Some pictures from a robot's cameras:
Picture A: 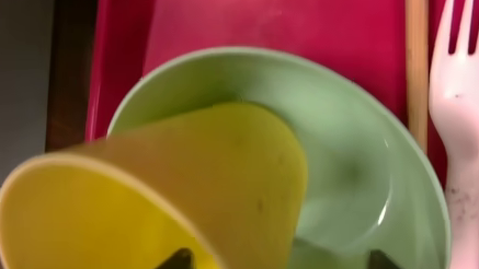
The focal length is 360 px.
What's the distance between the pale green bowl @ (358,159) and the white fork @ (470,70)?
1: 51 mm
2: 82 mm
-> 1
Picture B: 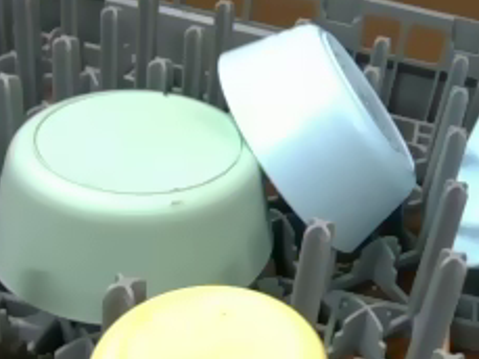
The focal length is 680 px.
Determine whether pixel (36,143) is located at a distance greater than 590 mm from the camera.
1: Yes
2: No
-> 2
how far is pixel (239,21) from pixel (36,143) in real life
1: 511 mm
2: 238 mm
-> 2
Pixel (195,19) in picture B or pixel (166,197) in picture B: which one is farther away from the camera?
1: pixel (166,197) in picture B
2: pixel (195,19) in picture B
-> 2
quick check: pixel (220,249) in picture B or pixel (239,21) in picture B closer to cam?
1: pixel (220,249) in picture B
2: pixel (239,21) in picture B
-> 1
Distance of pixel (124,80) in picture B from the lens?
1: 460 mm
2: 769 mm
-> 1
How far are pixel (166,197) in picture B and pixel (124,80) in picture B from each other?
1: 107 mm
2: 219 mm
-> 2
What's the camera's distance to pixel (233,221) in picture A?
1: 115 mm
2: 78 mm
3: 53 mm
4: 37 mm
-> 2
